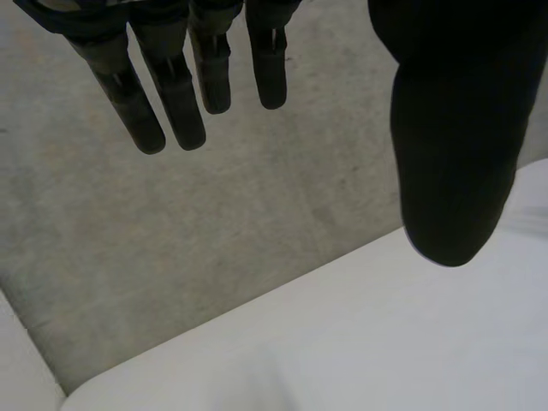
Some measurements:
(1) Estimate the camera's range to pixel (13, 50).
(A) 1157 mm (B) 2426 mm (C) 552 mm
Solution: (C)
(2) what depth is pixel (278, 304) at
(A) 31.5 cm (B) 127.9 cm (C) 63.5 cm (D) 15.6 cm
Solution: (C)
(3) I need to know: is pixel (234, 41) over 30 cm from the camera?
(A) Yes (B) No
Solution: (A)
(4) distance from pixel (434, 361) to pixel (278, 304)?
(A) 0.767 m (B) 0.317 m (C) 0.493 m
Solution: (B)
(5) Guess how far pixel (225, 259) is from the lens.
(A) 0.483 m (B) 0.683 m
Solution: (B)
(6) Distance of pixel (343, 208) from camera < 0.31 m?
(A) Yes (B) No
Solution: (B)
